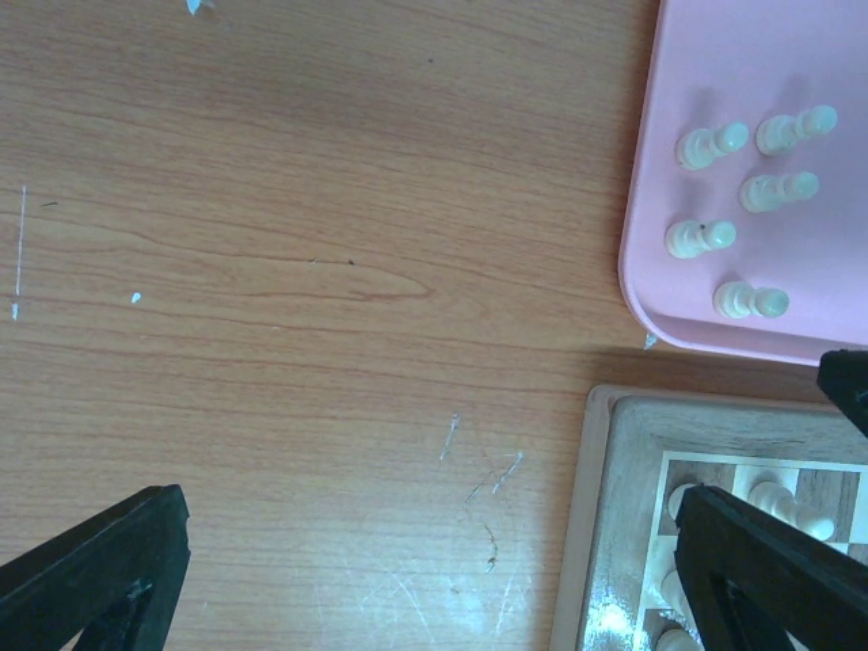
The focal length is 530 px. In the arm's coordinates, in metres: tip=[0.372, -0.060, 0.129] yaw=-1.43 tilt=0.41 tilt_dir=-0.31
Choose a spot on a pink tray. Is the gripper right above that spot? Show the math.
Pink tray: pixel (749, 61)
Going straight down, the gripper lands at: (378, 398)
Gap right in the image: about 0.156 m
Gap up in the image: about 0.137 m
Image right, in the arm's axes = (cos(yaw), sin(yaw)) = (cos(-1.43), sin(-1.43)) = (0.140, -0.990)
Image up, in the arm's axes = (-sin(yaw), cos(yaw)) = (0.990, 0.140)
Move = gap right * image right + gap up * image up = 0.156 * (0.140, -0.990) + 0.137 * (0.990, 0.140) = (0.157, -0.135) m
New position = tip + move = (0.372, -0.060) + (0.157, -0.135) = (0.529, -0.195) m
Distance to move = sqrt(0.157^2 + (-0.135)^2) = 0.207 m
Lined up (within 0.02 m)? 0.207 >= 0.02, so no
